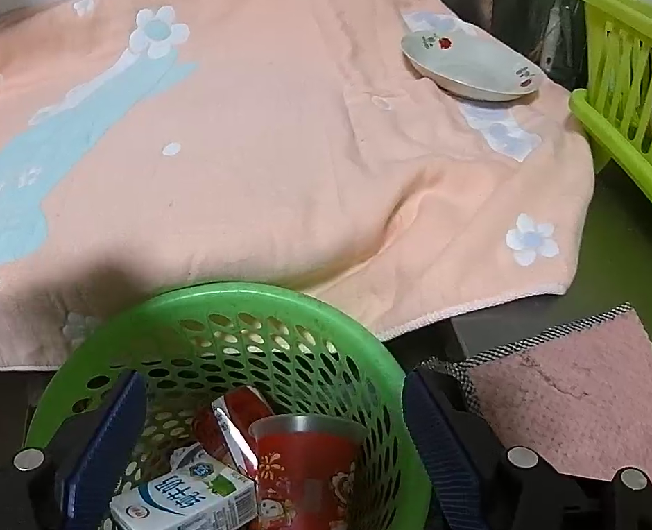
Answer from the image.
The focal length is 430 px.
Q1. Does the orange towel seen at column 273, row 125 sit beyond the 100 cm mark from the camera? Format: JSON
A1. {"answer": false}

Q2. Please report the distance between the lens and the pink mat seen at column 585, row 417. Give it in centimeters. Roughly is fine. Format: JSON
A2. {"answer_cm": 21}

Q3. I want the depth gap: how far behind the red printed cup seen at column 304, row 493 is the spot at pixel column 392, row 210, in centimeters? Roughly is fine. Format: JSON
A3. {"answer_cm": 6}

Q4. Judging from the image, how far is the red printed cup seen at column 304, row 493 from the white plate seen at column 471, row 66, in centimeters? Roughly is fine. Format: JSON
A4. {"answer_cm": 53}

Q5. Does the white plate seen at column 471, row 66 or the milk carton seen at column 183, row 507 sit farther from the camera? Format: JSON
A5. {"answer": "white plate"}

